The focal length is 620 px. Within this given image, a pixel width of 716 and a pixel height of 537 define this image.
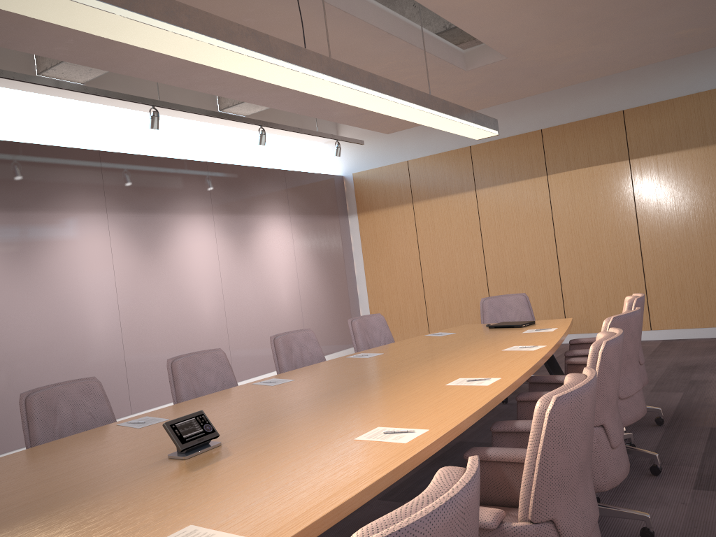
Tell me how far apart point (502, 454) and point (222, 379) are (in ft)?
8.17

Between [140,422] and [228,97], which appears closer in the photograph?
[140,422]

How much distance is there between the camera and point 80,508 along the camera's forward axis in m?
1.91

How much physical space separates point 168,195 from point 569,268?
214 inches

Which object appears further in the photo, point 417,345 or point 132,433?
point 417,345

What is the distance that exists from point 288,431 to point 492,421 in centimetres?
298

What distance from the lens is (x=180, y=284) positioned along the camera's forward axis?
7.52m

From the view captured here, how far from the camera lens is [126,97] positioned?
5.62 meters

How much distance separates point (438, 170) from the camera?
966 cm

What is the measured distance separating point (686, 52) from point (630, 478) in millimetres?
4455

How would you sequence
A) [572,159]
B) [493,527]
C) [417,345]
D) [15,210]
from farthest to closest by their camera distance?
1. [572,159]
2. [15,210]
3. [417,345]
4. [493,527]

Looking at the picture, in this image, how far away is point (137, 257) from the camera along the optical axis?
7.05 meters

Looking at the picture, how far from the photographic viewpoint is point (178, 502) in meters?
1.85

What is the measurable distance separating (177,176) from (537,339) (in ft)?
16.7

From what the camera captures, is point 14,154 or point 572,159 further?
point 572,159

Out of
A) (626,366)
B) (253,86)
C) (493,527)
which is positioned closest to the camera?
(493,527)

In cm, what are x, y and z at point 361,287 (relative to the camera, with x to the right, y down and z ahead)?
(7, 32, 1060)

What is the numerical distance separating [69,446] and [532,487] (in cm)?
207

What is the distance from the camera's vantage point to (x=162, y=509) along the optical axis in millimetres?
1811

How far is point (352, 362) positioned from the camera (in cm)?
429

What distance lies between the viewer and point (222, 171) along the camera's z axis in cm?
829

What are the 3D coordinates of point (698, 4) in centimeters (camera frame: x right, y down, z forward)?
(264, -205, 480)

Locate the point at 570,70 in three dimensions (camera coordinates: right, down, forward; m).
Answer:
(2.13, -1.97, 6.19)
